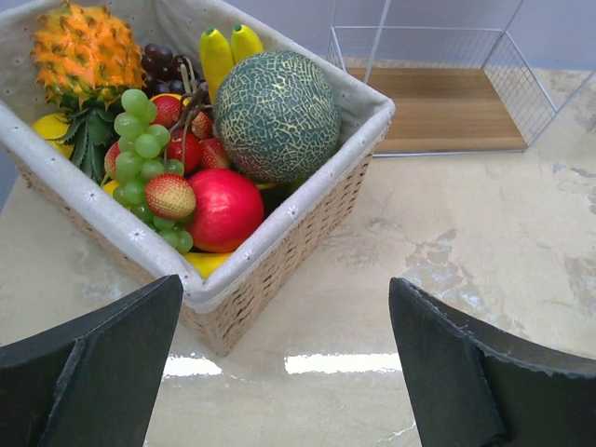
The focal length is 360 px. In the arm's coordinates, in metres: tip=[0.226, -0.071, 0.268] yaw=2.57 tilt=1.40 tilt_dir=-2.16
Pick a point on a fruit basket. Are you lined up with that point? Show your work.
Fruit basket: at (253, 258)
Spot straight below the gripper: (275, 384)
Error right in the image ≈ -0.019 m
Error up in the image ≈ 0.055 m
Image right, in the arm's axes = (cos(yaw), sin(yaw)) = (cos(2.57), sin(2.57)) = (-0.841, 0.541)
Image up, in the arm's axes = (-sin(yaw), cos(yaw)) = (-0.541, -0.841)
Move = error right * image right + error up * image up = -0.019 * (-0.841, 0.541) + 0.055 * (-0.541, -0.841) = (-0.014, -0.057) m
New position = tip + move = (0.226, -0.071) + (-0.014, -0.057) = (0.212, -0.128) m
Length of the move = sqrt((-0.014)^2 + (-0.057)^2) = 0.059 m
Lined up (within 0.02 m)? 0.059 >= 0.02, so no
